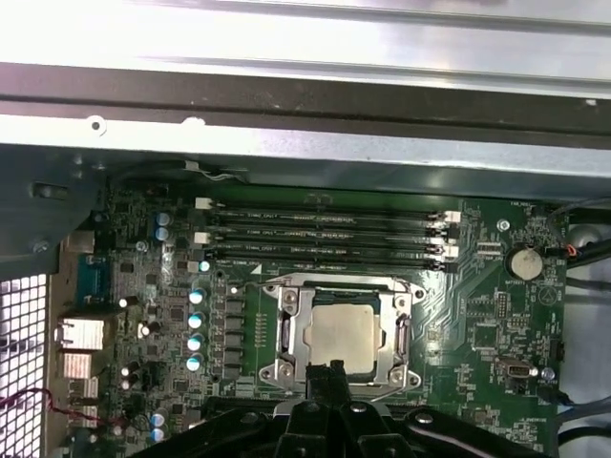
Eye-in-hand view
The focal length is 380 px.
How far off is the coin battery @ <523, 262> from whoever took this picture? Measure in cm. Answer in JSON. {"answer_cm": 23.5}
Which of the two, the cpu cover @ <288, 330> or pixel <103, 166>, is further from the camera? Answer in JSON. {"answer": "cpu cover @ <288, 330>"}
Is pixel <368, 340> more remote from the camera than pixel <32, 334>? Answer in JSON. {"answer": true}
What's the distance from my viewpoint to pixel <526, 222>? Measure in cm. Answer in JSON. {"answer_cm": 24.1}
Report the depth value at pixel <492, 354>. Measure in cm. Answer in JSON. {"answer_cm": 24.2}
How far is the coin battery @ <523, 262> located from pixel <492, 354>? Measure in cm. Answer in JSON. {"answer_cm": 6.2}
What depth does the camera see pixel <346, 186> at? Measure in cm. Answer in JSON. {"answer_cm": 22.8}
depth of pixel <303, 32>
Measure in cm. Answer in JSON. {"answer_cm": 26.1}
